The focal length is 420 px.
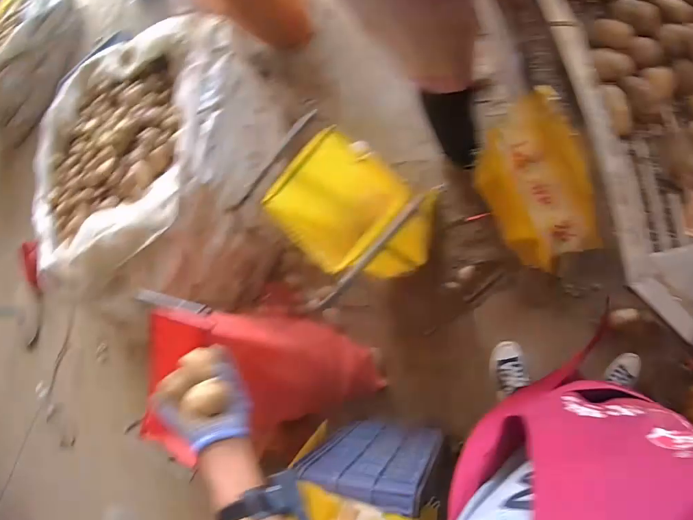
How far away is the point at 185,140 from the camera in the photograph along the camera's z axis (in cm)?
103.3

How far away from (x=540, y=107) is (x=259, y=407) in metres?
0.957

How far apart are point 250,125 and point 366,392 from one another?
92.3cm

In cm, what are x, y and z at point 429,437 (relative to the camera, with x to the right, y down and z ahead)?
(23.6, 51.2, 112.4)

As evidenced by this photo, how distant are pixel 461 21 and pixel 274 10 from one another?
1105mm

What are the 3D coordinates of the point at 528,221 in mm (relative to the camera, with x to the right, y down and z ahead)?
(446, -98, 968)

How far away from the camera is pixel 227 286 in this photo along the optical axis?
1.300 meters

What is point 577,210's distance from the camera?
2.755 ft

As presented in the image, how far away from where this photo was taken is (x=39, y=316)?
2.150 meters

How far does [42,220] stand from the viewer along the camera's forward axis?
150.3 cm

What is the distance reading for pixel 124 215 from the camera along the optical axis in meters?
1.050

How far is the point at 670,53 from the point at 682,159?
0.152 m

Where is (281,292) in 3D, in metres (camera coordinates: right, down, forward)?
(-0.228, 0.114, 1.468)

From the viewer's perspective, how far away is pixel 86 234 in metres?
1.126

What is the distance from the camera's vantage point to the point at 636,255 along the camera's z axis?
1.361ft

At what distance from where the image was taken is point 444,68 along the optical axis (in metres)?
0.796
